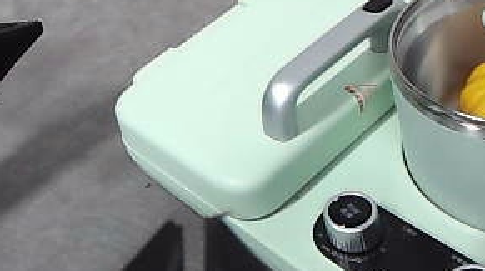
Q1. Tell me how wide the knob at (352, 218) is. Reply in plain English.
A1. To grasp the knob at (352, 218), the gripper must open about 32 mm.

